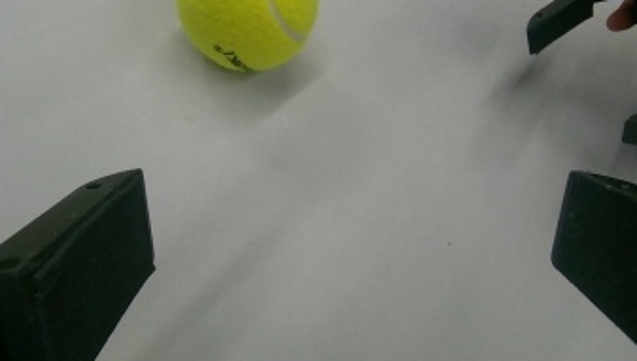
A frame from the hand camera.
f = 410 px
[INFO] distance camera to point x=108, y=12: 21 cm
[INFO] distance camera to point x=479, y=70: 28 cm
[INFO] distance camera to point x=397, y=275: 19 cm
[INFO] distance camera to point x=159, y=201: 17 cm
[INFO] distance camera to point x=492, y=318: 20 cm
